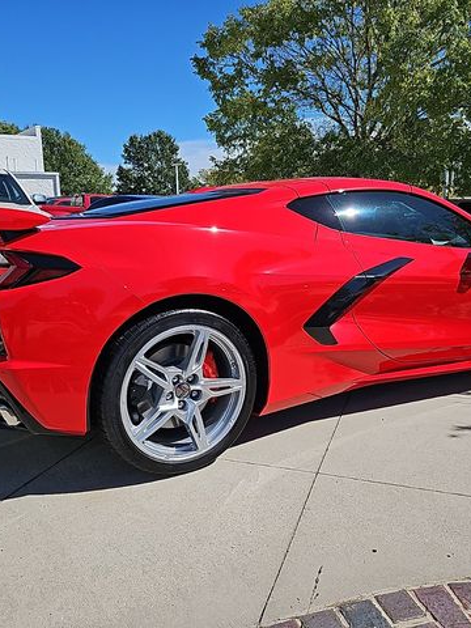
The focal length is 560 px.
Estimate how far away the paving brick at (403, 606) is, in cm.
191.3
